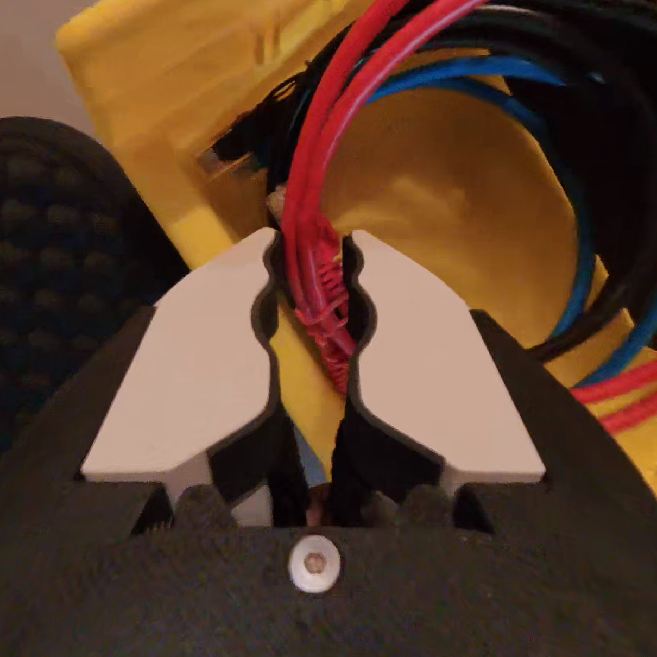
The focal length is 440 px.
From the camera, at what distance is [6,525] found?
60 mm

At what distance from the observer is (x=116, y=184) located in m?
0.158

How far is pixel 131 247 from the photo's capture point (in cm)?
16.4

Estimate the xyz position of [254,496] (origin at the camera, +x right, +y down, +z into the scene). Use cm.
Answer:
(-3.0, 6.3, 18.4)

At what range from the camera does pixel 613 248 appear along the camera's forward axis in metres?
0.175

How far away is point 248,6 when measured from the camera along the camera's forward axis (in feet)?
0.306

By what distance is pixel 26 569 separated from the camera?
57 mm

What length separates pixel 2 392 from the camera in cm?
17.0

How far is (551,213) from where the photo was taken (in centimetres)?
19.1

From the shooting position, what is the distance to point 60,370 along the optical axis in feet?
0.561

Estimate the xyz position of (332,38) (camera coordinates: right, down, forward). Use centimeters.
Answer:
(0.1, -9.8, 13.2)

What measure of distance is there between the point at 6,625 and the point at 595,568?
0.066m

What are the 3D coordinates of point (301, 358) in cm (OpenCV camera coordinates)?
(-1.0, 0.8, 14.9)
